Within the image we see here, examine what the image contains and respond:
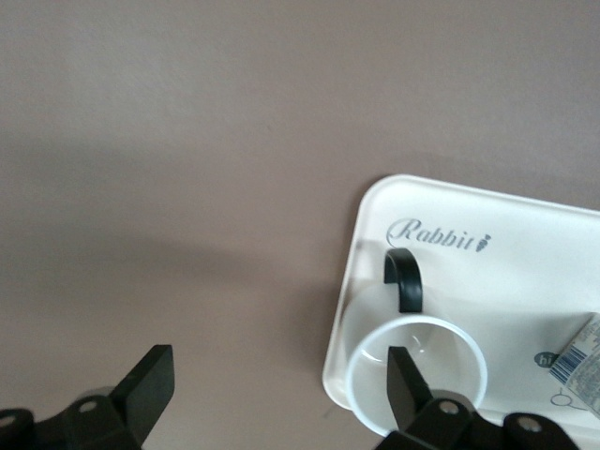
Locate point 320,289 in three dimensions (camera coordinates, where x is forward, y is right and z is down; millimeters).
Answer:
(323, 15, 53)

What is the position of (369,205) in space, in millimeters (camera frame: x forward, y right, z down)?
(300, 55, -19)

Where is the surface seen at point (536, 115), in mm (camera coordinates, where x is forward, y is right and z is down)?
(287, 186, -90)

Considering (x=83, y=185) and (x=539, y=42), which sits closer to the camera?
(x=539, y=42)

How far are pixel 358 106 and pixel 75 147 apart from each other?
239 millimetres

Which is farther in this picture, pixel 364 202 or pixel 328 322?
pixel 328 322

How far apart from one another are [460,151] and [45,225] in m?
0.362

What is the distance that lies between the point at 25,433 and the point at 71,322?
0.280 m

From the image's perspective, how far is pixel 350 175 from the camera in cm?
30.2

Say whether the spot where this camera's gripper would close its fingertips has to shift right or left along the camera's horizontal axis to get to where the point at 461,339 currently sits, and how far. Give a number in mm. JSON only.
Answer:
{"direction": "right", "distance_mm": 124}

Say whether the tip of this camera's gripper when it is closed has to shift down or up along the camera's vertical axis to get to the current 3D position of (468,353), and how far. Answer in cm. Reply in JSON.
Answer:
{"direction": "down", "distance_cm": 2.8}

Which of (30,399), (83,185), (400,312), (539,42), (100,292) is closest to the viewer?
(400,312)

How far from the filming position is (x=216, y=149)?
11.83 inches

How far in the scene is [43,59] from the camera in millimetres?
290

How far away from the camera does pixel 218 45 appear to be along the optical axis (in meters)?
0.284

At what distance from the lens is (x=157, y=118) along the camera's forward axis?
0.974ft

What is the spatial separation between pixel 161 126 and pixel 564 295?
1.227 ft

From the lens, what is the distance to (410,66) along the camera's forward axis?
28.2cm

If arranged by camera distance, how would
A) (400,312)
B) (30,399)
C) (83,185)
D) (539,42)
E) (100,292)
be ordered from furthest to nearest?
1. (30,399)
2. (100,292)
3. (83,185)
4. (539,42)
5. (400,312)

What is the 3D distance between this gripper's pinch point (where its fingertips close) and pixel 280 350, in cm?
18.0

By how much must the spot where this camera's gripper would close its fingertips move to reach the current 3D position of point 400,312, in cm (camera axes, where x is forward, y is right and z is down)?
(7.9, 7.6, -0.6)

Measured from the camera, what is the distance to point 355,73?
28.5cm

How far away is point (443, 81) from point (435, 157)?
0.193 feet

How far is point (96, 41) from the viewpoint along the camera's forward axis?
0.938ft

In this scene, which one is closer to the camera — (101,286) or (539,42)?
(539,42)

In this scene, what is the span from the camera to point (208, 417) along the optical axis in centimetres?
35.4

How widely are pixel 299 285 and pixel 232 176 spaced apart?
0.111 metres
